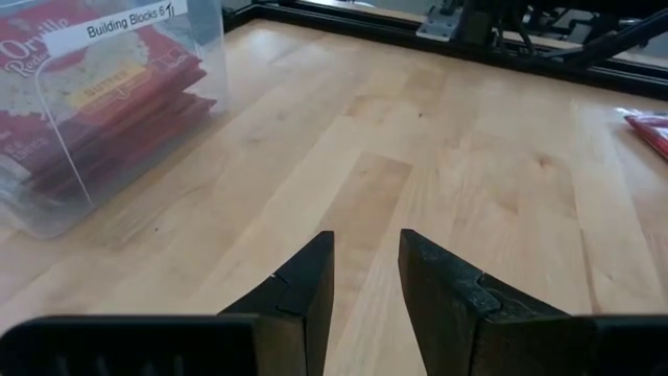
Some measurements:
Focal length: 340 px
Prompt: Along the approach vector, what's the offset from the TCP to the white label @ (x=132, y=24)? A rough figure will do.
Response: 0.15 m.

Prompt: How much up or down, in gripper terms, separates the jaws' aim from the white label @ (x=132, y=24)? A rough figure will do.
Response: 0.08 m up.

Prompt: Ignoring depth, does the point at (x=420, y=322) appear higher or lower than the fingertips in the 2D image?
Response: Lower.

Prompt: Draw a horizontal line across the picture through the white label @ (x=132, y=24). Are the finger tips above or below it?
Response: Below.

